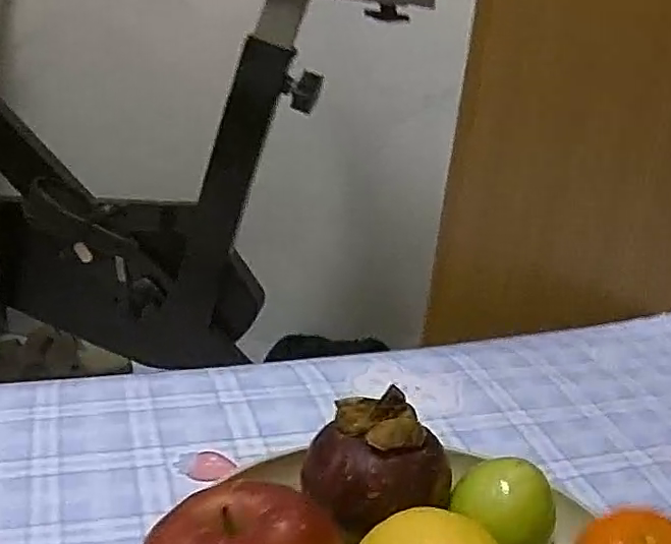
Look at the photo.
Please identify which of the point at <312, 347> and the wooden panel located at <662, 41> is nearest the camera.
wooden panel located at <662, 41>
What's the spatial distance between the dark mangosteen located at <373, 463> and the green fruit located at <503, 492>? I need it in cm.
5.2
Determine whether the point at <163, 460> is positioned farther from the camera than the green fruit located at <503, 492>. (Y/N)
Y
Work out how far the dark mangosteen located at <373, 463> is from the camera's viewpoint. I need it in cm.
27.4
